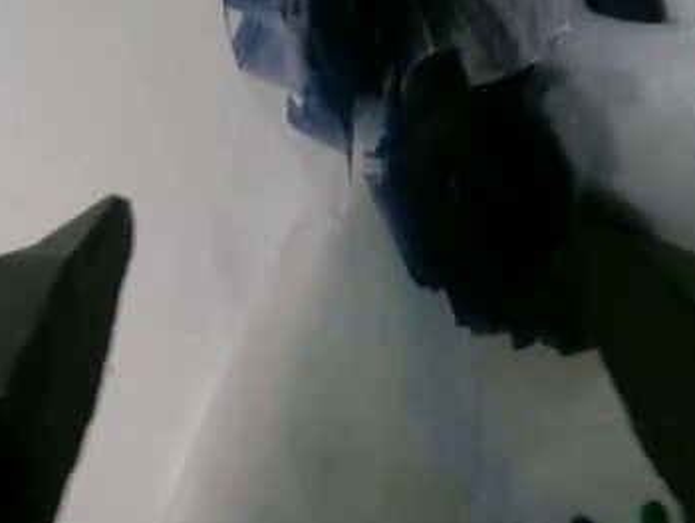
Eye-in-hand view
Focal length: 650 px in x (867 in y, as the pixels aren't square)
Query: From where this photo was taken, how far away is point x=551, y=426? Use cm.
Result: 14.3
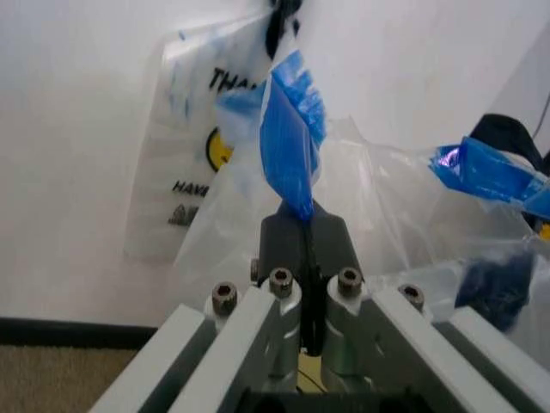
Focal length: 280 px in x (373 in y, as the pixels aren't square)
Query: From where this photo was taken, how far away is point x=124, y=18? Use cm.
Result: 33.1
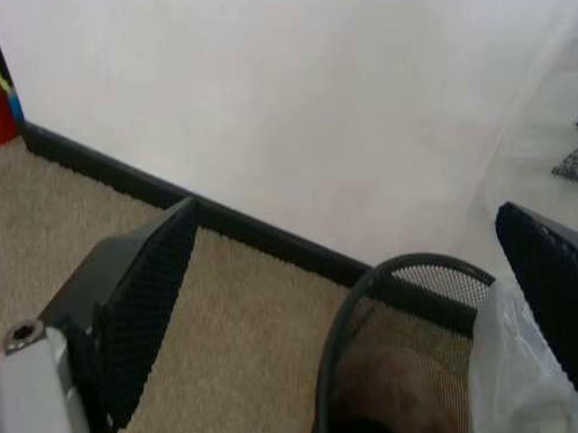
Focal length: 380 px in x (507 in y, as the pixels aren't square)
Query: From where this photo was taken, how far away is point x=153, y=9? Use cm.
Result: 44.9
